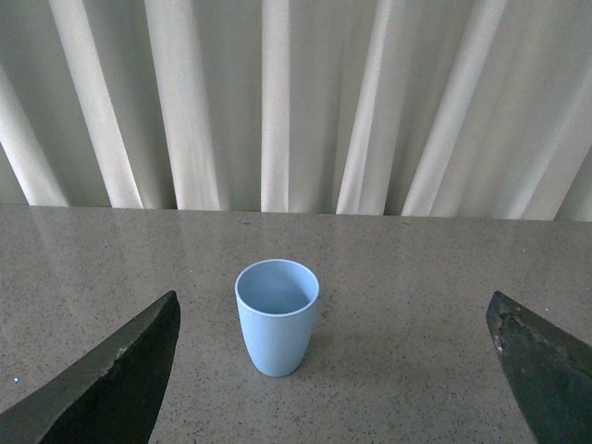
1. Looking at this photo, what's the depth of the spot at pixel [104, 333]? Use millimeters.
422 mm
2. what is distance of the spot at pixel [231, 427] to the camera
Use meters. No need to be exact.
0.33 m
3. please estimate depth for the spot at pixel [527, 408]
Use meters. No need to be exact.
0.09 m
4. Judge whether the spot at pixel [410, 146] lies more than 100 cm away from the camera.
No
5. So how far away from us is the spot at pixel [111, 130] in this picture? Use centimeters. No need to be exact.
57 cm
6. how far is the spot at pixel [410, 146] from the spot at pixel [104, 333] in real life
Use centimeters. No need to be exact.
53 cm
